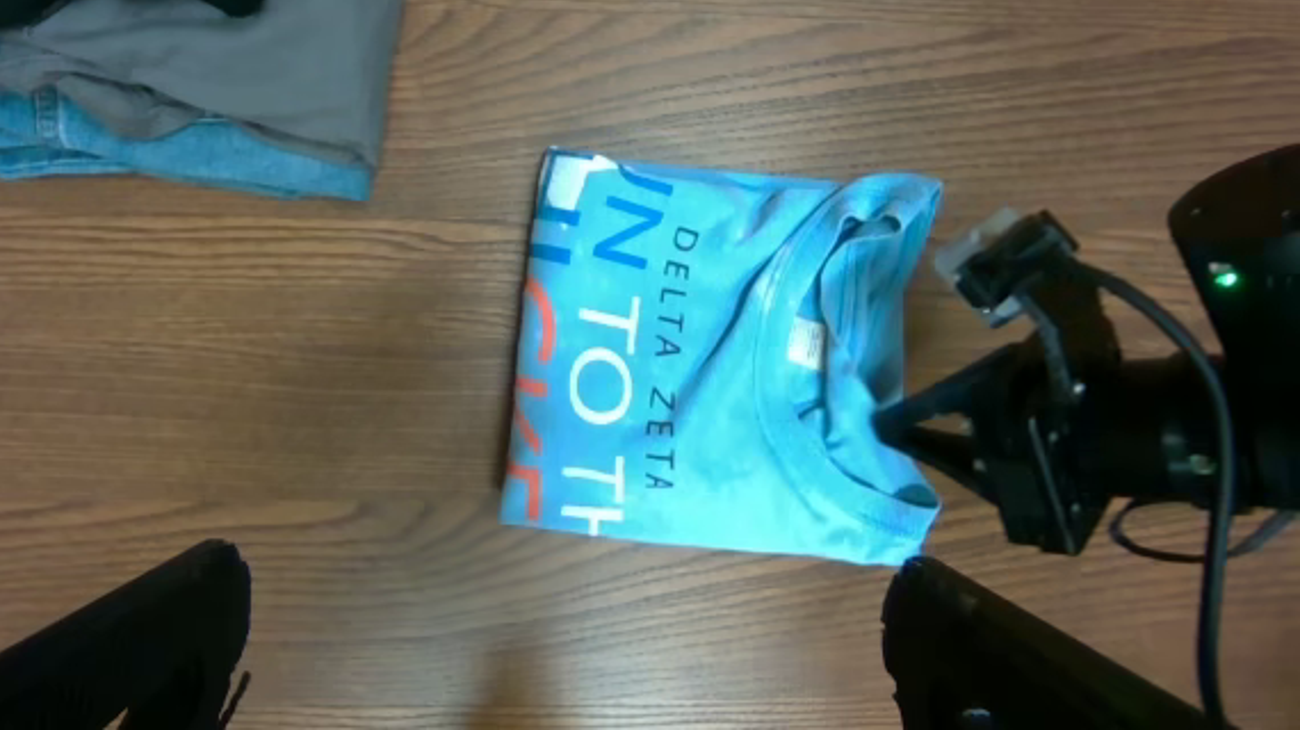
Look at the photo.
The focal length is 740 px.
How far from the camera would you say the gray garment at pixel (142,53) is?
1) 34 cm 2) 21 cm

1) 34 cm

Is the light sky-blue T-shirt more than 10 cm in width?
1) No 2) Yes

2) Yes

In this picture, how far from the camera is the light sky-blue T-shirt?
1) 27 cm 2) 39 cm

2) 39 cm

